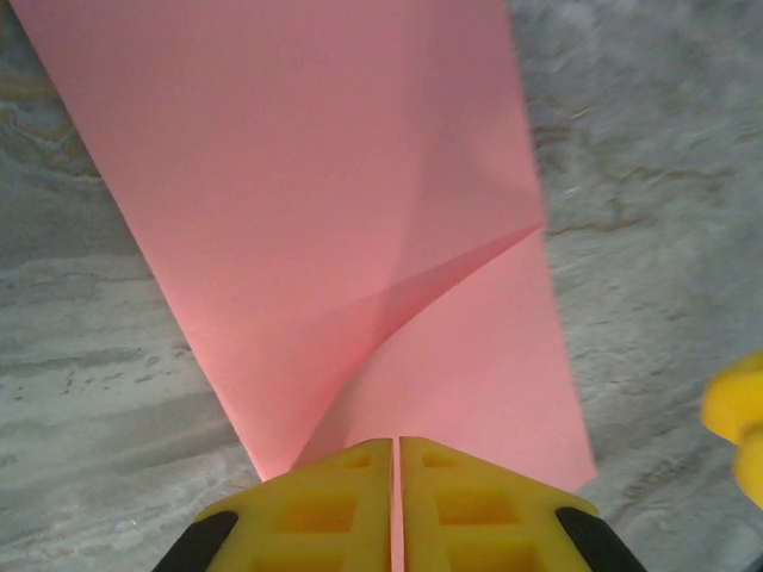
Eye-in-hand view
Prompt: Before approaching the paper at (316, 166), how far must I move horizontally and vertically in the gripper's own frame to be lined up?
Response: left 1.8 cm, up 5.1 cm

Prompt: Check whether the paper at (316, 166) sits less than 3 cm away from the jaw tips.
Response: no

